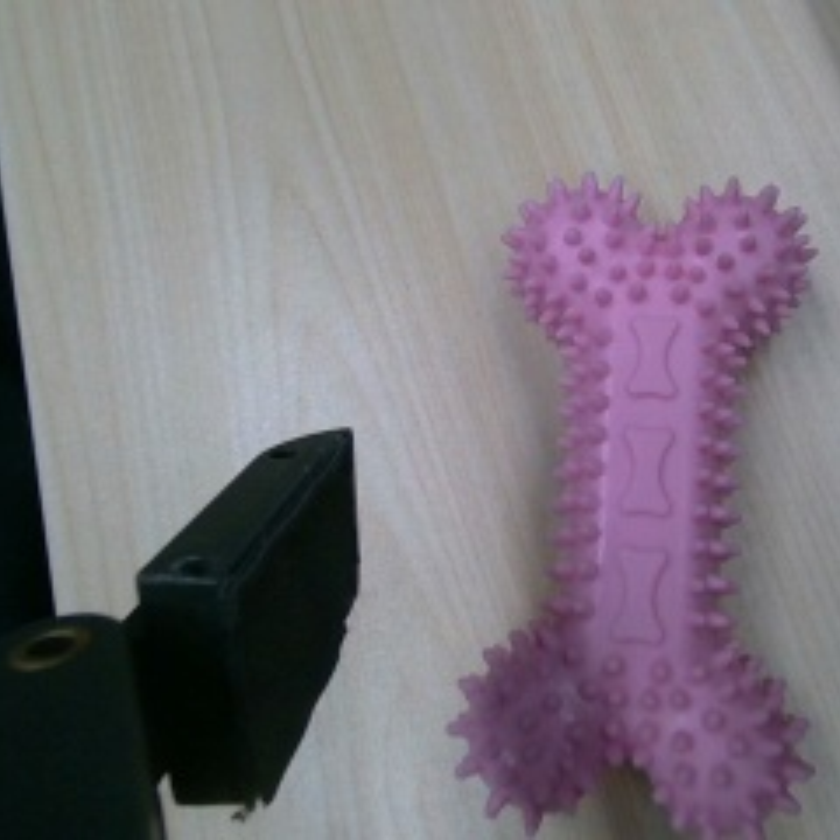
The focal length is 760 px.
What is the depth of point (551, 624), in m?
0.128
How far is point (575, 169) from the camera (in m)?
0.176
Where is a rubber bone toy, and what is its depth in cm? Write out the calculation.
Pixel: (624, 684)
Endpoints: (629, 759), (640, 224)
Apparent span = sqrt((640 - 629)**2 + (759 - 224)**2) = 535 px
True span ~ 9.3 cm
Distance = focal length * true span / apparent span = 760 * 9.3 / 535 = 13.2 cm
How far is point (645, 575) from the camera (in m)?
0.124
